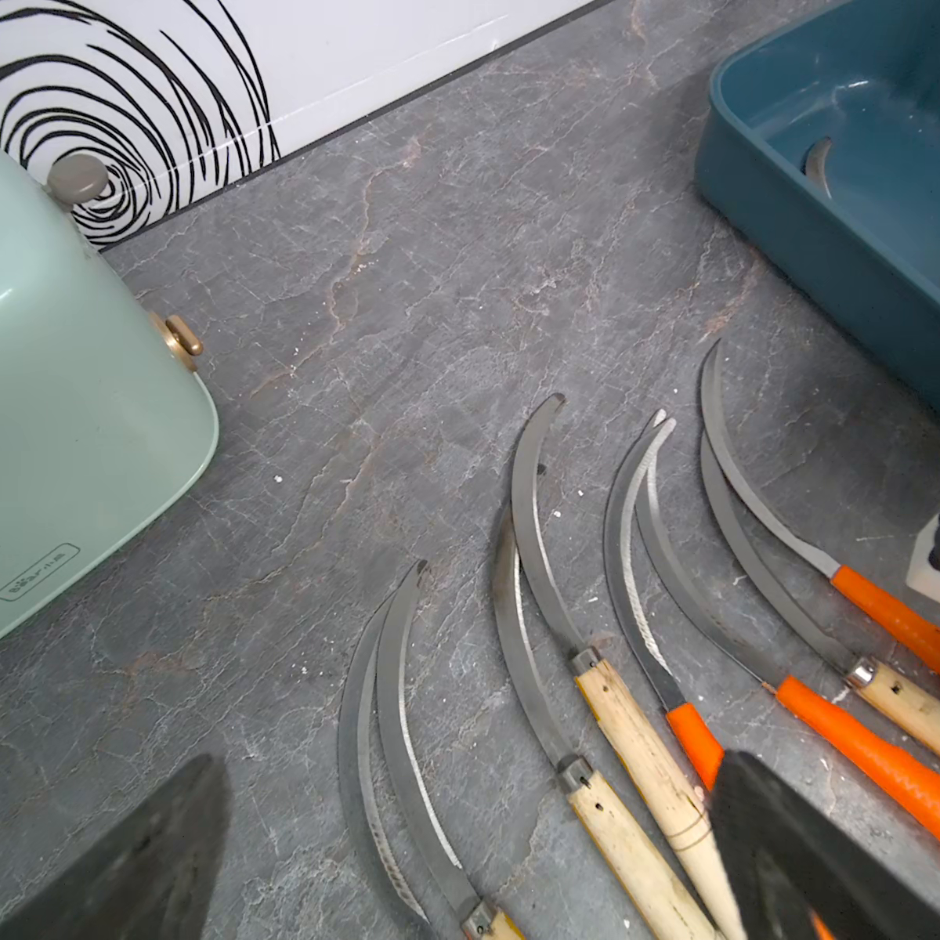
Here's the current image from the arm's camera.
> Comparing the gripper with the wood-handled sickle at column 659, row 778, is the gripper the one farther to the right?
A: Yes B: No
B
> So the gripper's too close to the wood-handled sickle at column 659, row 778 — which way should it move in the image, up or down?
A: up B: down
A
